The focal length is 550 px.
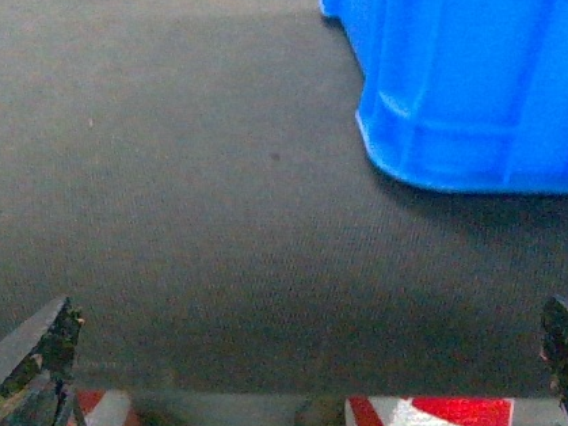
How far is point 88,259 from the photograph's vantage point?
205 millimetres

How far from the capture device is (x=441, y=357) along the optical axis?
191 mm

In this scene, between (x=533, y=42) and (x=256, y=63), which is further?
(x=256, y=63)

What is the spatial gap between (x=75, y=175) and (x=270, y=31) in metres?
0.25

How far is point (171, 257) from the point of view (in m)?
0.21

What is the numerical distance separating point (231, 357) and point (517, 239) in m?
0.12

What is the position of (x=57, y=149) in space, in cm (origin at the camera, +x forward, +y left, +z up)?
(26.4, 11.1, 3.1)

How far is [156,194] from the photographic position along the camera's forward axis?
23.4 centimetres

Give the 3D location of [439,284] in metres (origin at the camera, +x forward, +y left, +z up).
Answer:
(0.202, -0.056, -0.026)

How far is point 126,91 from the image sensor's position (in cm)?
32.6

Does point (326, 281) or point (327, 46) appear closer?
point (326, 281)

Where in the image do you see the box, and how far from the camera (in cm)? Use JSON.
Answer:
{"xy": [522, 34], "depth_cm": 19.4}

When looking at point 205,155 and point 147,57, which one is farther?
point 147,57

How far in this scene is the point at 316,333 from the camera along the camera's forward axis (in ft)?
0.63

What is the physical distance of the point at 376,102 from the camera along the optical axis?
237mm

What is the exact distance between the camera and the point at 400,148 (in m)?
0.23

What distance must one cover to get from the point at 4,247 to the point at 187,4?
37.5cm
